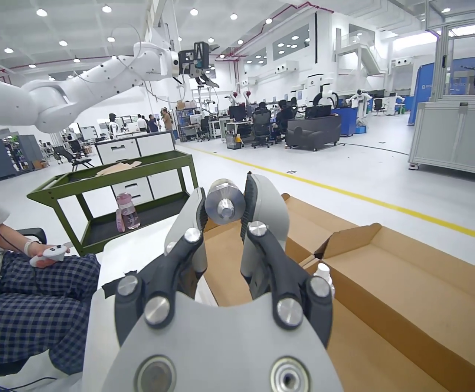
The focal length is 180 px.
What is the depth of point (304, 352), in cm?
4.8
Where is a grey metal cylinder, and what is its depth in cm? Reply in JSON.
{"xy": [225, 204], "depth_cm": 11.1}
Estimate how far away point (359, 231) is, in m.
0.408
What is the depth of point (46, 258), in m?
0.572
